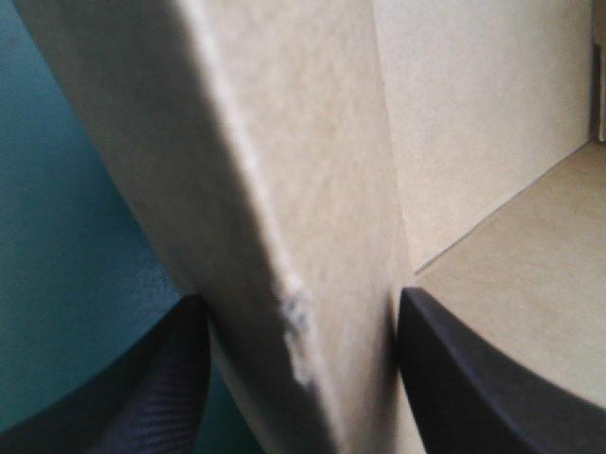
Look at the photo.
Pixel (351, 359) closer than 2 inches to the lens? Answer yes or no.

no

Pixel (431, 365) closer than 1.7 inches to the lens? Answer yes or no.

no

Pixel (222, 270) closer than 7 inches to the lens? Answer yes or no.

yes

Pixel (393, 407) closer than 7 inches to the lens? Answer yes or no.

yes

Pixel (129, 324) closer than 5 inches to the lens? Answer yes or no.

no

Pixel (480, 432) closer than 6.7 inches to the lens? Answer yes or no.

yes

